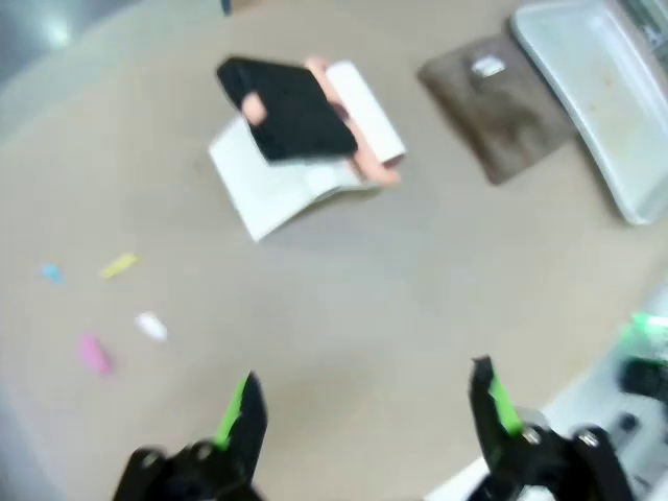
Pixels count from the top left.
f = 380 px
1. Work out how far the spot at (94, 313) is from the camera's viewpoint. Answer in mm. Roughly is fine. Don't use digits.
Three hundred eleven millimetres
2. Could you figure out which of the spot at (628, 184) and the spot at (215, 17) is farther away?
The spot at (628, 184)
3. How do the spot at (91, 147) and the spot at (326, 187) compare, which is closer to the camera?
The spot at (326, 187)
